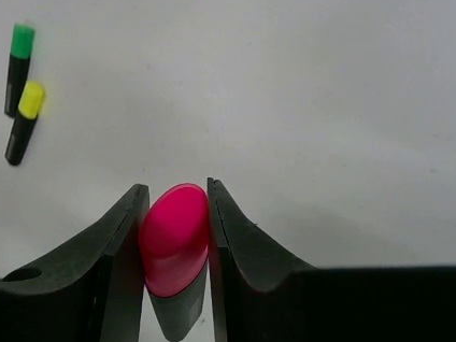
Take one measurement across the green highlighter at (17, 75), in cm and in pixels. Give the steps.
Real span ~ 10.4 cm
Opposite edges: (12, 116), (25, 24)
Span in pixels = sqrt((25 - 12)**2 + (116 - 24)**2) = 93 px
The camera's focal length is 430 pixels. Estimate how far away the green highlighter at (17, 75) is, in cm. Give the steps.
Depth = focal length * real span / span in pixels = 430 * 10.4 / 93 = 48.1 cm
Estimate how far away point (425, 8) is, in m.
0.21
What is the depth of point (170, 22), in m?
0.33
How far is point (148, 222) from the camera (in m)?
0.13
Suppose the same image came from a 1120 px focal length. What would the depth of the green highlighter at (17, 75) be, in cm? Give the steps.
Depth = focal length * real span / span in pixels = 1120 * 10.4 / 93 = 125.2 cm
